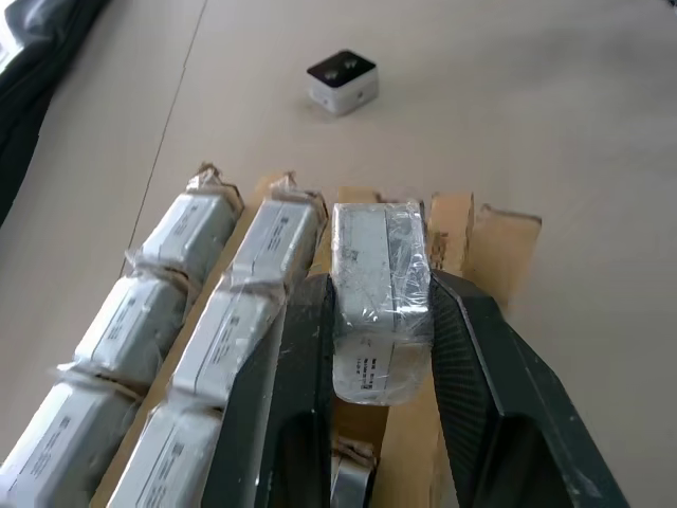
- What's the distance from my viewpoint to the spot at pixel [337, 115]? Roughly is fine.
- 27 centimeters.
- For this image, determine the depth of the spot at pixel [135, 488]. Roughly is fine.
- 12 centimeters.
- Tell me how far into the scene the spot at pixel [327, 472] sits, measured from the camera. Roughly is fine.
- 6 centimeters.
- I'm trying to tell which is farther from the camera, the spot at pixel [494, 337] or the spot at pixel [126, 447].
- The spot at pixel [126, 447].
- Of the spot at pixel [224, 391] and the spot at pixel [325, 484], which has the smaller depth?
- The spot at pixel [325, 484].
- Compute the norm of the vector from the spot at pixel [494, 337] to the spot at pixel [126, 447]. Roughly is fine.
- 13 centimeters.
